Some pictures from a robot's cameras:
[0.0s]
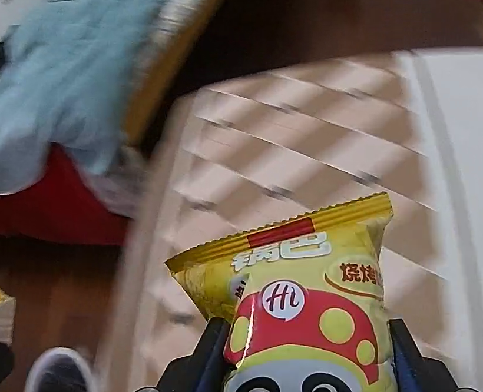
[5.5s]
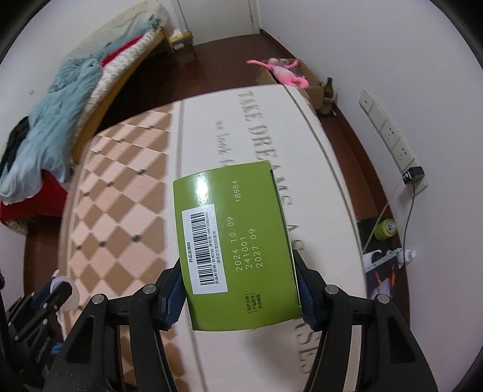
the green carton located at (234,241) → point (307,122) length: 27.9 cm
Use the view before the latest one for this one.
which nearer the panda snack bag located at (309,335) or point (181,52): the panda snack bag located at (309,335)
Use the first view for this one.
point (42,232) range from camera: 104.5 cm
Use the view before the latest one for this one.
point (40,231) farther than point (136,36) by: 35.4 cm
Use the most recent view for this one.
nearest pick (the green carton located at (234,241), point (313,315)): point (313,315)
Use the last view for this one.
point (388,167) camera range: 51.9 cm
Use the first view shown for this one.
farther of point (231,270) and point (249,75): point (249,75)
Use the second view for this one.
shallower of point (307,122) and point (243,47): point (307,122)
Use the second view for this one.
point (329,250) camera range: 20.4 cm
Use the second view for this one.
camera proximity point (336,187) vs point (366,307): point (366,307)
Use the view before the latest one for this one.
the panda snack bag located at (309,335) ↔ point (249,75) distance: 132.6 cm
